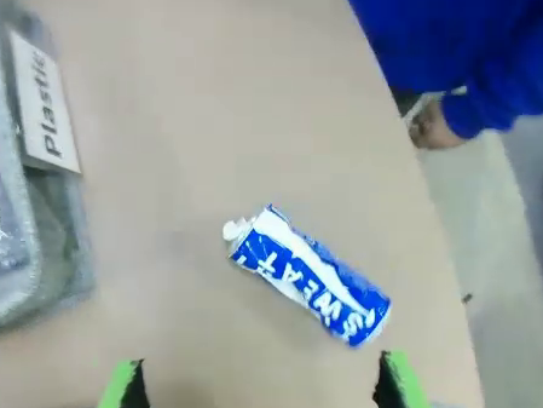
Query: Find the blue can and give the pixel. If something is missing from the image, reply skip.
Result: (x=310, y=276)
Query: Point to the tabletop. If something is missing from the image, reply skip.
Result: (x=230, y=122)
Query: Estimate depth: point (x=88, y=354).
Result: approx. 30.3 centimeters
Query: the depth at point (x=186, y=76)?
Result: approx. 37.2 centimeters
